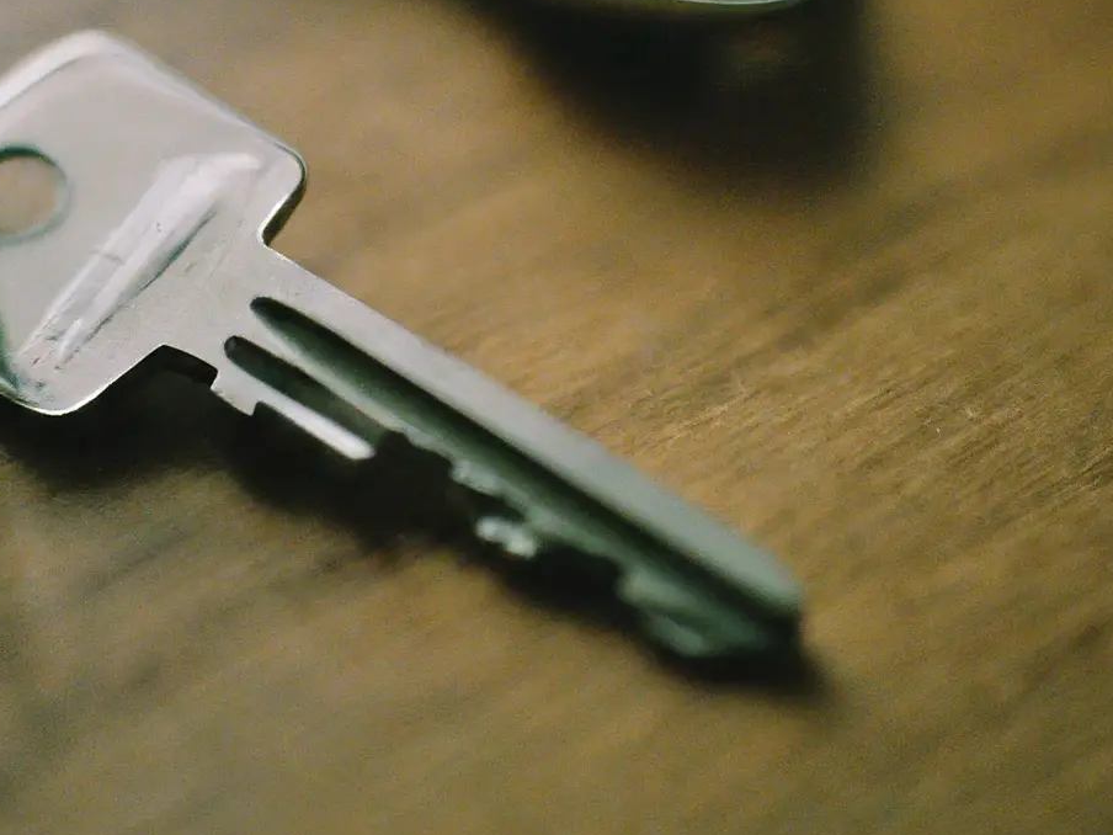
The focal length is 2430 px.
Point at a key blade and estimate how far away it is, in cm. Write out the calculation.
Location: (509, 467)
Endpoints: (254, 312), (792, 643)
Apparent span = √((792 − 254)² + (643 − 312)²) = 632 px
Real span ≈ 2.9 cm
Distance = focal length × real span / apparent span = 2430 × 2.9 / 632 = 11.2 cm
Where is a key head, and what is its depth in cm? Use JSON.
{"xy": [94, 234], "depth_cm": 12.0}
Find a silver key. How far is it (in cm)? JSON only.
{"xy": [272, 340], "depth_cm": 11.6}
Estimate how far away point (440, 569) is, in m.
0.11
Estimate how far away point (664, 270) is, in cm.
12.6
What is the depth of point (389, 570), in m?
0.11
